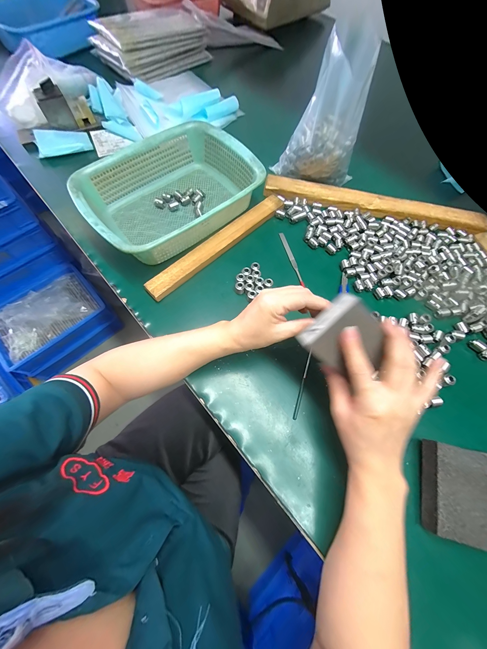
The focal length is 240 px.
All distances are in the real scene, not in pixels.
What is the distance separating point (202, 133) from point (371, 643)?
72.2 centimetres

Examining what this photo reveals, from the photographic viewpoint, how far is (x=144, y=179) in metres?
0.46

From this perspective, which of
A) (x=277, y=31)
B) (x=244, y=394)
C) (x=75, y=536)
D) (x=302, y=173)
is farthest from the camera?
(x=277, y=31)

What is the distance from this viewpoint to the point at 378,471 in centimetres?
23.5

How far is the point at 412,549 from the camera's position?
0.35 meters

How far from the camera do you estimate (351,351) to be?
23.1 cm

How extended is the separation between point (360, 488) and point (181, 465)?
0.931 ft

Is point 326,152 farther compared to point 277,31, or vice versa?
point 277,31

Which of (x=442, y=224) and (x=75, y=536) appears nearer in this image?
(x=75, y=536)

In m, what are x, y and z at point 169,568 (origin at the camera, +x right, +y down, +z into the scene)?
(-0.061, 0.204, 0.196)

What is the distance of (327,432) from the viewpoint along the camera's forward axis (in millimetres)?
384

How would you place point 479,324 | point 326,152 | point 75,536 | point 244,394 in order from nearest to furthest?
point 75,536 < point 244,394 < point 479,324 < point 326,152

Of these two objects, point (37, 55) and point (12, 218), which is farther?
point (12, 218)

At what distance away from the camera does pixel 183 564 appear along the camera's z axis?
204mm

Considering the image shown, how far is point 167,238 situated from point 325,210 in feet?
1.04

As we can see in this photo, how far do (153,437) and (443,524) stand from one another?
1.262 feet

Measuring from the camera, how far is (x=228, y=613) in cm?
19.4

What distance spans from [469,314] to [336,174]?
1.142 feet

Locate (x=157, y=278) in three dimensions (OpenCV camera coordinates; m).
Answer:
(-0.141, -0.076, 0.387)

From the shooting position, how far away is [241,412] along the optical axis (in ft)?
1.07

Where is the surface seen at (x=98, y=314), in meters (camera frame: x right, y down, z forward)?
(-0.581, -0.041, 0.939)

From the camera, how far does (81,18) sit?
626 millimetres

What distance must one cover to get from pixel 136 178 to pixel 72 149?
19.0 centimetres
